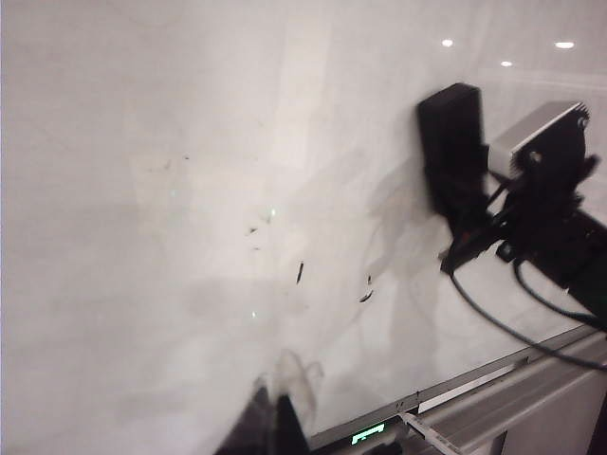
Question: The whiteboard at (191, 143) and the surface at (96, 257): distance?
Answer: 3.5 in

Question: Tell me how far into the scene the whiteboard at (191, 143) sits, measured from the camera.
Answer: 10.5 in

Question: Which would the camera see as farther away: the surface at (371, 429) or the surface at (95, 173)?
Answer: the surface at (371, 429)

Question: Tell me how far into the scene the surface at (507, 183) sits, measured from the camera.
Answer: 12.4 in

Question: How far back from the lens is the surface at (119, 190)?
Answer: 10.0 in

Question: distance from camera to the surface at (579, 332)?
Answer: 29.4 in

Question: As seen in the photo, which lies farther from the camera: the surface at (309, 147) or the surface at (96, 257)?
Answer: the surface at (309, 147)

